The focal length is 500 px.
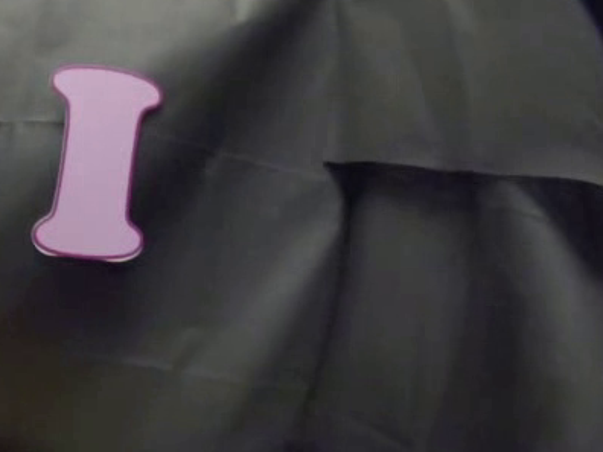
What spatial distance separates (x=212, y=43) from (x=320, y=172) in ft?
1.020

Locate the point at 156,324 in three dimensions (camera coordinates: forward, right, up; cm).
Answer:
(73.7, -22.4, -17.3)

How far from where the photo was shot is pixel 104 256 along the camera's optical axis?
0.702 metres

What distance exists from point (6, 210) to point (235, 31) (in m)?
0.533

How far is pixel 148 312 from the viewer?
733 mm

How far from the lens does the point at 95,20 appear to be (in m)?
0.740

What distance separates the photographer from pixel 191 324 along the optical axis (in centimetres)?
76.7

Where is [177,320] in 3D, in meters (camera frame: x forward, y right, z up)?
(0.756, -0.194, -0.167)

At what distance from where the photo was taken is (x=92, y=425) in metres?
0.678

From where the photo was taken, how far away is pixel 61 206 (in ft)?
2.216

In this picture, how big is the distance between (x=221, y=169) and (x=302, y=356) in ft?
1.266

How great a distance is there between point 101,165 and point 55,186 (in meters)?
0.078

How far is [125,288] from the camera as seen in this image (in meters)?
0.717

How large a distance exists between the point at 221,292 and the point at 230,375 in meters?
0.156

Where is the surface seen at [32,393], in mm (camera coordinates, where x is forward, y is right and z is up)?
(636, -400, -284)

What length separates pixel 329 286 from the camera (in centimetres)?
89.1

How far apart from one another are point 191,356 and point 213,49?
23.25 inches

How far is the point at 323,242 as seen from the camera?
0.887 m
